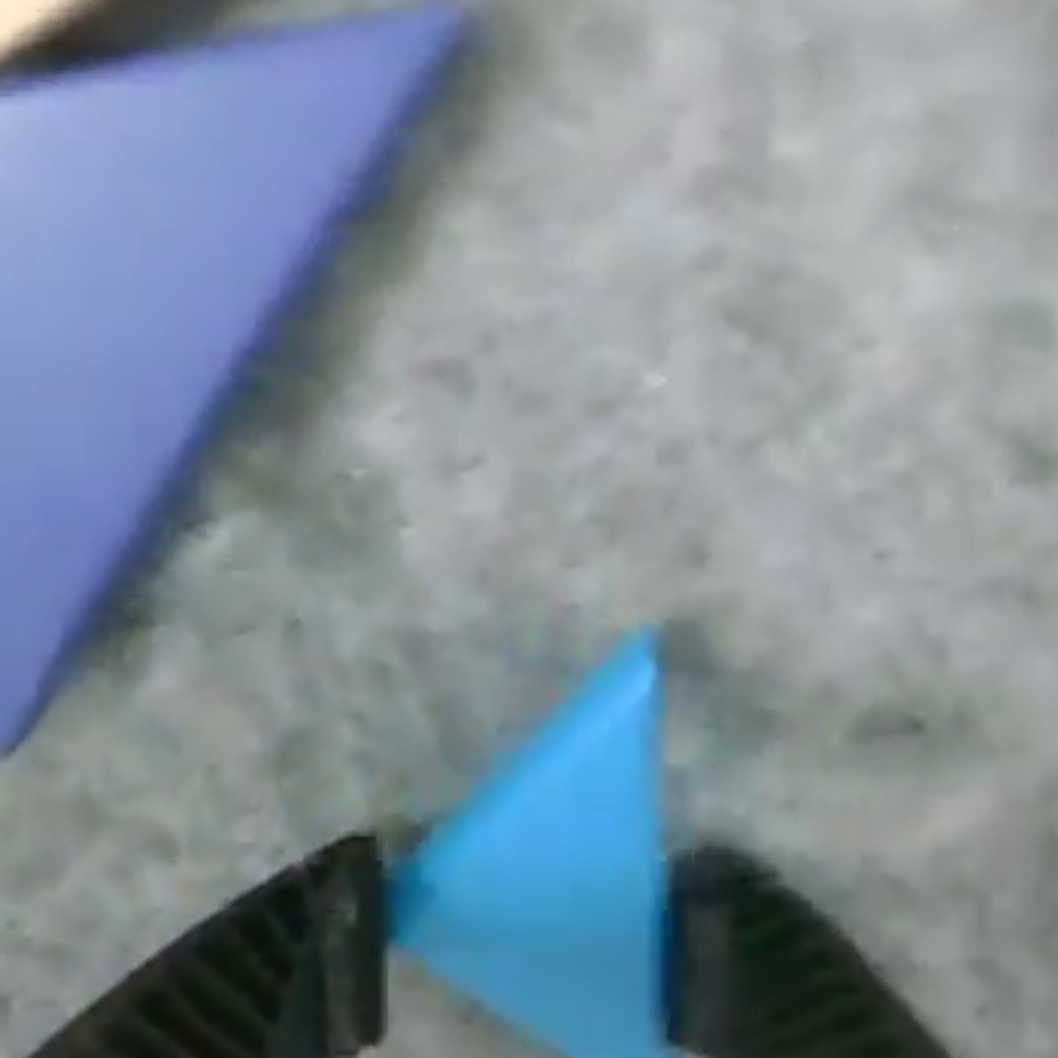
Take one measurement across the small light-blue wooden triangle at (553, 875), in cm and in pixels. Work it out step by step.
Physical size ≈ 2.3 cm
Edges: (391, 880), (664, 872)
Size in the image = √((664 - 391)² + (880 - 872)²) = 273 px
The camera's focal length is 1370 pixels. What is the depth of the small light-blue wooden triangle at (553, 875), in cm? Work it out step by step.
Distance from the camera = focal length × physical size / size in the image = 1370 × 2.3 / 273 = 11.5 cm
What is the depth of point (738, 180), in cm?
9.7
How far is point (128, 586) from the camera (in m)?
0.113
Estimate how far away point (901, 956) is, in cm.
12.4
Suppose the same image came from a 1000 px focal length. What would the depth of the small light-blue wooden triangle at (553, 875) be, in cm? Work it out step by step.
Distance from the camera = focal length × physical size / size in the image = 1000 × 2.3 / 273 = 8.4 cm
